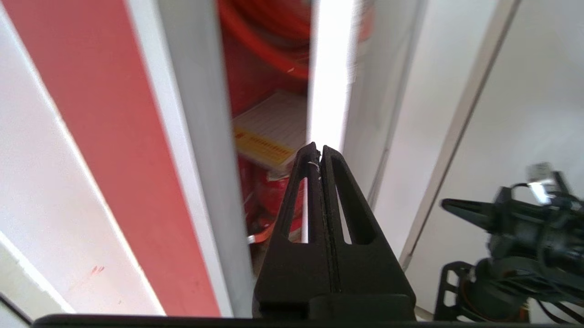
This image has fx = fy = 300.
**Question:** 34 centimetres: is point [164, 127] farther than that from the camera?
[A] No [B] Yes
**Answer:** [A]

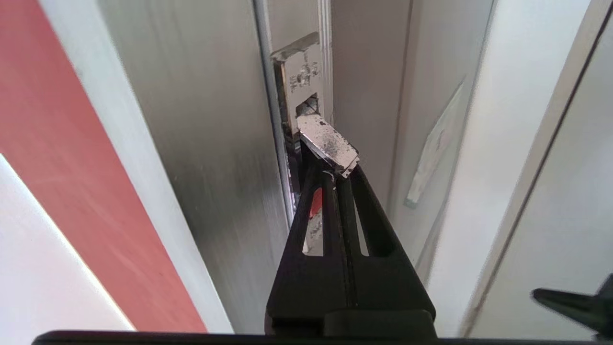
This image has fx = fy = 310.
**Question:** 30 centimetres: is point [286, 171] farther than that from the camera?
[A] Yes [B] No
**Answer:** [B]

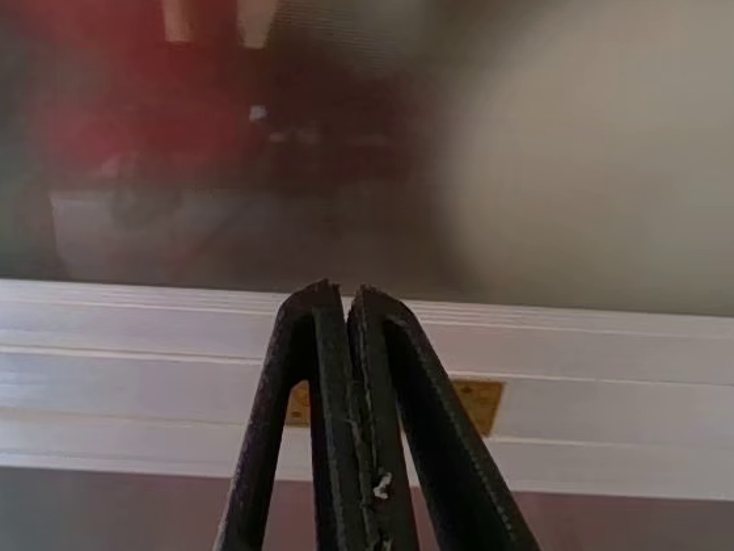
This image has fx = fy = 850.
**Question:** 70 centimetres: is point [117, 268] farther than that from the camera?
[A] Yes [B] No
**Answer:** [B]

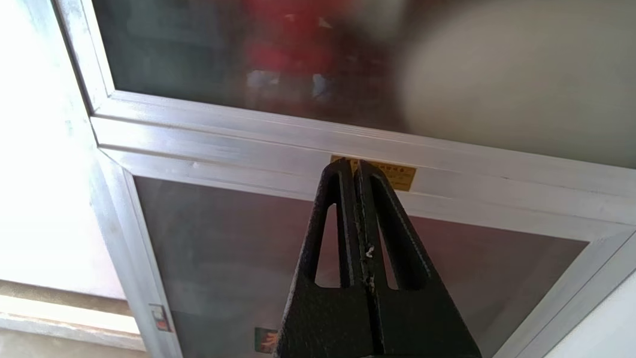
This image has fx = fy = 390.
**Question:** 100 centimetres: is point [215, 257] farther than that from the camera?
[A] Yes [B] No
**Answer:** [B]

